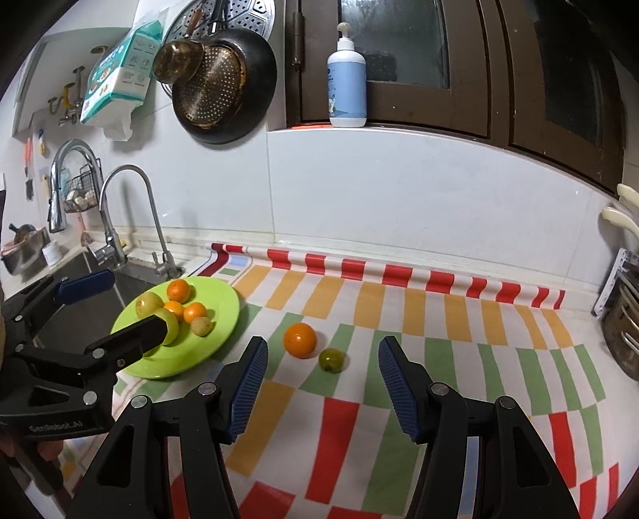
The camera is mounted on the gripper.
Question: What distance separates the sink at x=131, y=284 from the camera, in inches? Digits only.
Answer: 17.9

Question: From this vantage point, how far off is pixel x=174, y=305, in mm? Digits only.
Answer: 312

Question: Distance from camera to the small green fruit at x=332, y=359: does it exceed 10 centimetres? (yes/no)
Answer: Yes.

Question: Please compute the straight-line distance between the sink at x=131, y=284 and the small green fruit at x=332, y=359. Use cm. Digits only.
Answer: 51.0

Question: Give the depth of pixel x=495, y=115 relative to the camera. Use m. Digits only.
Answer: 0.276

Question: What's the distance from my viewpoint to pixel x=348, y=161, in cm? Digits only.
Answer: 34.6

